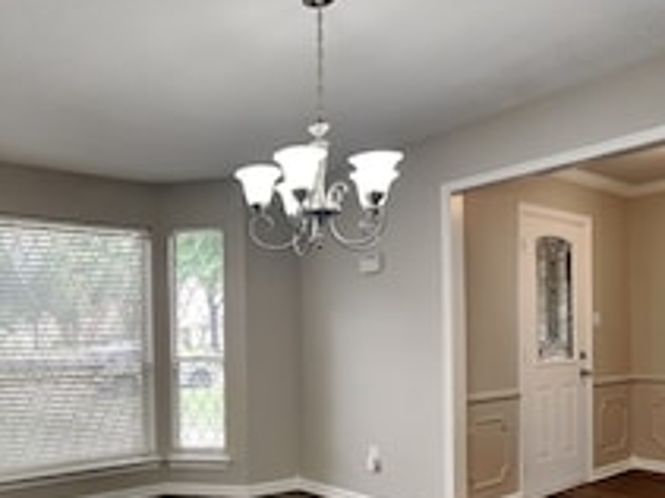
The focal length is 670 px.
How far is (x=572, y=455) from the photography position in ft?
17.7

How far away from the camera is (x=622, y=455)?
6.08 m

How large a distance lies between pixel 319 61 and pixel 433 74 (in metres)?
0.58

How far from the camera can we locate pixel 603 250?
603cm

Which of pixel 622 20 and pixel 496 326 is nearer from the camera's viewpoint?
pixel 622 20

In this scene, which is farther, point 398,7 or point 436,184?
point 436,184

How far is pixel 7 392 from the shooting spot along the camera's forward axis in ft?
12.8

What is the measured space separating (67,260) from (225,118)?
160 centimetres

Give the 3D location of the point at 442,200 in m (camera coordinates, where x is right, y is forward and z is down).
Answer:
(0.55, 4.18, -0.25)

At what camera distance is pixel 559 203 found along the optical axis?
5.50m

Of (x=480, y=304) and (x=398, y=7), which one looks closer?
(x=398, y=7)

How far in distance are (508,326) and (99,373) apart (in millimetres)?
2810

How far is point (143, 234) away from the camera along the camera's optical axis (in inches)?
186

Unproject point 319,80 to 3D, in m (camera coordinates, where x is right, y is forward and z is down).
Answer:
(-0.12, 3.11, -0.72)

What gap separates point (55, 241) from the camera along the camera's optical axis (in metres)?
4.27

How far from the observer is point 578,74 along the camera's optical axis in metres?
3.48

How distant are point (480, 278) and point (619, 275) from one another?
2.10 metres

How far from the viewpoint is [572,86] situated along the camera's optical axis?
3.63m

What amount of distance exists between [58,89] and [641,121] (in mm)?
2611

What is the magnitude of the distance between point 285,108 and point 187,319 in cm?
192

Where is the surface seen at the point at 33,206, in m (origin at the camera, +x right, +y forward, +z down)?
(-2.00, 4.15, -0.27)
